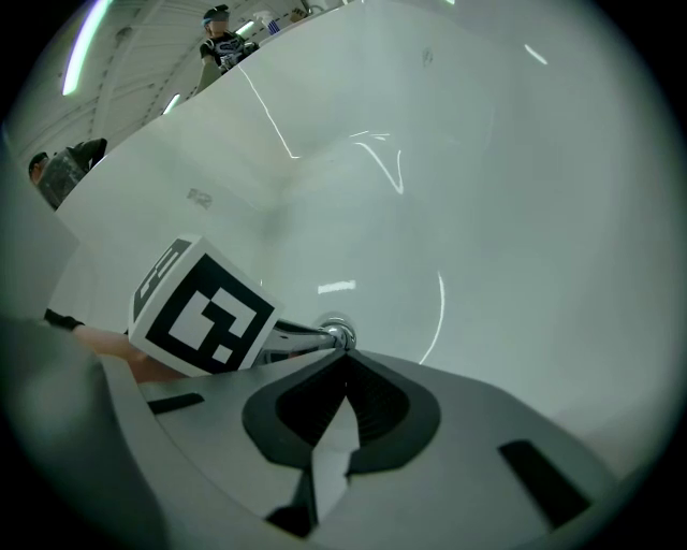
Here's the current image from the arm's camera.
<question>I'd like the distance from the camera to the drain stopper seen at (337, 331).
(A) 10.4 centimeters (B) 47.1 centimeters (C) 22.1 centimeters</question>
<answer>(C)</answer>
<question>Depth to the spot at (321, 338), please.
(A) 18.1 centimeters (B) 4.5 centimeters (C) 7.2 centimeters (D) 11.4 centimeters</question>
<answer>(A)</answer>
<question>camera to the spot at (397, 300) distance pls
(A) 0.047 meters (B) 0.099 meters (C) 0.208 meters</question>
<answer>(C)</answer>
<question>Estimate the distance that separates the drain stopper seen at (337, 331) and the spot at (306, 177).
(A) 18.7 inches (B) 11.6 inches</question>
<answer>(A)</answer>
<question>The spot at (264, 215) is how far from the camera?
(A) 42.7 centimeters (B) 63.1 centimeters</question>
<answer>(A)</answer>
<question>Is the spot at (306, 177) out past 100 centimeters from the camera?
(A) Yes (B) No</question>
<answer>(B)</answer>
